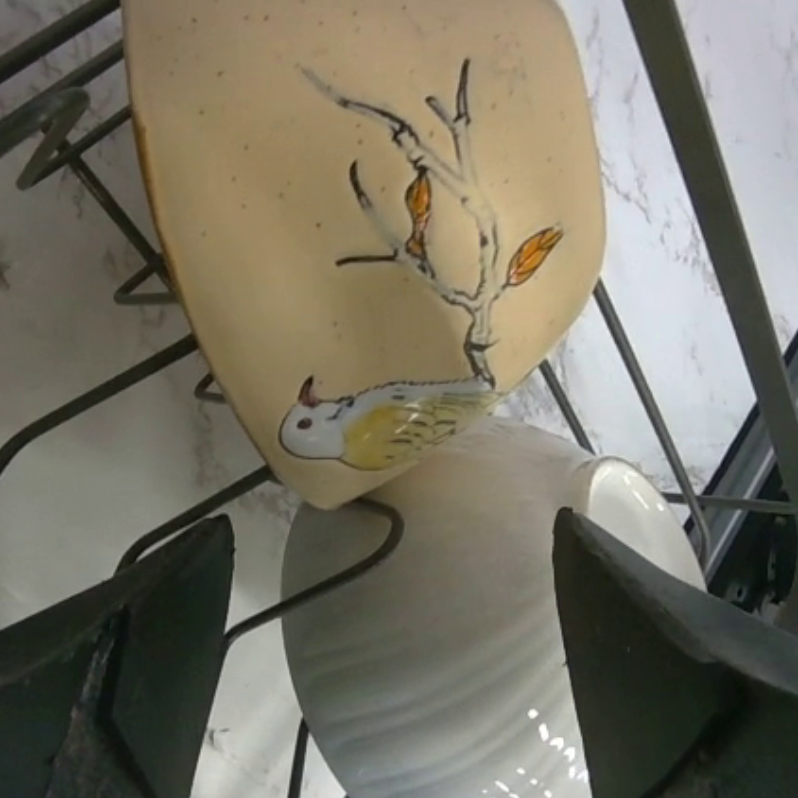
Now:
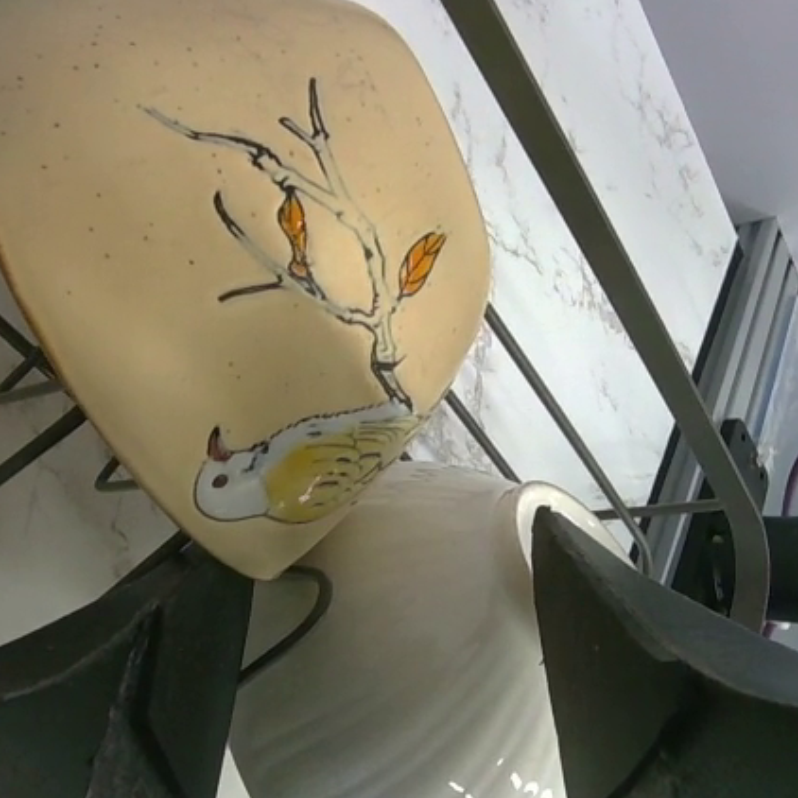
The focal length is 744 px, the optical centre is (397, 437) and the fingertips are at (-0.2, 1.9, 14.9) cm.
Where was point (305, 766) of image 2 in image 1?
[349, 681]
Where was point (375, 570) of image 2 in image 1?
[443, 515]
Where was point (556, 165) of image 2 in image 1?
[691, 136]
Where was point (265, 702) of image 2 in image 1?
[324, 617]
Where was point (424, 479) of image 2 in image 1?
[502, 435]
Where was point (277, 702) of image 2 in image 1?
[334, 619]
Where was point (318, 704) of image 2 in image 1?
[371, 628]
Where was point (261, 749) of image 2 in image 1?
[312, 658]
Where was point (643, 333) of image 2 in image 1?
[743, 312]
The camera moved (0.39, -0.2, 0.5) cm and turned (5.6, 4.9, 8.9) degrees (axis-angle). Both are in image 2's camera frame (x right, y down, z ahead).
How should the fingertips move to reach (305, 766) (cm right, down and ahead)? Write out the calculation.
Same point in image 1: (349, 681)
Lens distortion: small
Without the rotation = (349, 681) rotated by (-5.6, -4.9, -8.9) degrees = (328, 776)
Parallax in x = 328 − 305 = 23 px
Pixels from centre = 328 − 397 = -69 px
Depth = (focal length × move right − pixels from centre × move ahead) / parallax = (744 × 0.39 − (-69) × 0.5) / 23 = (290.16 − (-34.5)) / 23 = 324.66 / 23 = 14.1 cm
Right of the camera = (x − centre x) × depth / focal length = (305 − 397) × 14.1 / 744 = -1.7 cm
Down from the camera = (y − centre y) × depth / focal length = (766 − 437) × 14.1 / 744 = 6.2 cm
Offset = (right, down, depth) − fingertips = (-1.7, 6.2, 14.1) − (-0.2, 1.9, 14.9) = (-1.5, 4.3, -0.8) cm
Would closing now pinch that exact spot? no
